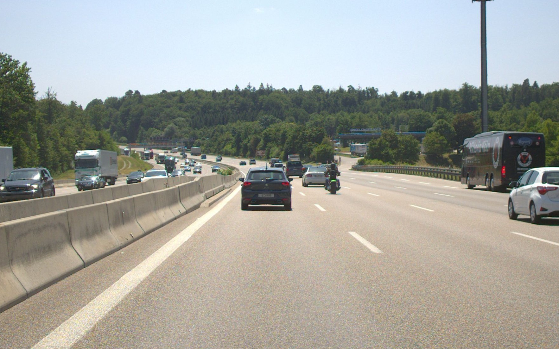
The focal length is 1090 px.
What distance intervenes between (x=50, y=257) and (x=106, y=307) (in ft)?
7.26

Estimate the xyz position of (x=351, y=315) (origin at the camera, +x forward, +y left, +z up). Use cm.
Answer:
(1083, -71, -140)

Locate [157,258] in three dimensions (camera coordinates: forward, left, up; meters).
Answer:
(17.04, 1.91, -1.30)

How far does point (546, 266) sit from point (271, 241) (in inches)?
247

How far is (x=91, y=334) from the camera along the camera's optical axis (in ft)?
31.3

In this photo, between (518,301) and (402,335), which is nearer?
(402,335)

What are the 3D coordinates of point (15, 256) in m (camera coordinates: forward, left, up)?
(11.71, 2.85, -0.88)

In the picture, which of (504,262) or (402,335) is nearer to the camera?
(402,335)

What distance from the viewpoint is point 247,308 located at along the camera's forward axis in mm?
11392

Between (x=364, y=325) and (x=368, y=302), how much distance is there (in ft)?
5.71

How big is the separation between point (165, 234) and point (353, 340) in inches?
534

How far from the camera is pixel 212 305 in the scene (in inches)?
456

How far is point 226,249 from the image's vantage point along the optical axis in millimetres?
18995

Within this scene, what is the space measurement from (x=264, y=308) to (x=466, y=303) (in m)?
2.27

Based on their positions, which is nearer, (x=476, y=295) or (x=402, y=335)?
(x=402, y=335)

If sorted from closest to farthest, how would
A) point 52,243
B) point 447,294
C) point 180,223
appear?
point 447,294, point 52,243, point 180,223

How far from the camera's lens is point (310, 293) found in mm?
12597

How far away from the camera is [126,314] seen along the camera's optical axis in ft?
35.4

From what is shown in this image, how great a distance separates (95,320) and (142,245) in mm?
9146

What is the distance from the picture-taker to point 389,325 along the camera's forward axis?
10.1m

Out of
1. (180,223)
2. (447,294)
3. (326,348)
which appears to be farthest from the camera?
(180,223)

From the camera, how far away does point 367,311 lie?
1119cm

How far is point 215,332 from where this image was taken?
9.71 meters
